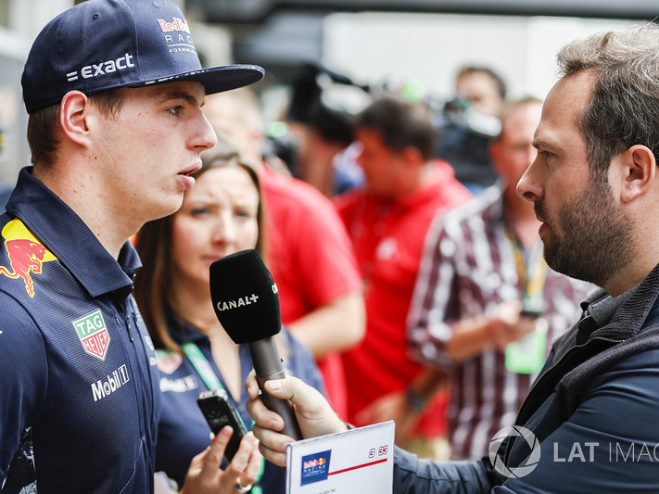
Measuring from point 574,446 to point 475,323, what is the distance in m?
2.06

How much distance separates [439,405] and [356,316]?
3.71 ft

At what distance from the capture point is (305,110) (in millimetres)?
5457

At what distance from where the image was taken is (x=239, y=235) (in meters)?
2.49

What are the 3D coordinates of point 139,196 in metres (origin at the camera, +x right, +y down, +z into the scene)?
(-0.41, -0.11, 1.64)

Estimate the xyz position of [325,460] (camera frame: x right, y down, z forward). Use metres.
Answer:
(-0.01, 0.44, 1.53)

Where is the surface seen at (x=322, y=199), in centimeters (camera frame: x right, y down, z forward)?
(-4, -24, 378)

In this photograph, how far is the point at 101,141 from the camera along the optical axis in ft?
5.26

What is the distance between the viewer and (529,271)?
3.59 m

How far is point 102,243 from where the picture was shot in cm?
166

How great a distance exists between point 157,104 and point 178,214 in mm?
854

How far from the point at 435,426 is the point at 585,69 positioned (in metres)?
2.89

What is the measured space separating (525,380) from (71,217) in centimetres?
250

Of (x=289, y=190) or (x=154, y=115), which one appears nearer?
(x=154, y=115)

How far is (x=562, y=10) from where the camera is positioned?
8143mm

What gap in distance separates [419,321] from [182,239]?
1671 millimetres

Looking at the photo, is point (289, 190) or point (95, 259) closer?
point (95, 259)

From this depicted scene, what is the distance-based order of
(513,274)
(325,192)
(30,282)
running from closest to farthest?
(30,282)
(513,274)
(325,192)

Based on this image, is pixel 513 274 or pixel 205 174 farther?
pixel 513 274

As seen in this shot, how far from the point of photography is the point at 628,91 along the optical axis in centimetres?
167

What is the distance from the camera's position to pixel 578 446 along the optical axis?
1.48 meters

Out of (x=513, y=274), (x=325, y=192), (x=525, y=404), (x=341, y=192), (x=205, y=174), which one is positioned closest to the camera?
(x=525, y=404)

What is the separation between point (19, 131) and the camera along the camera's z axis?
473 centimetres
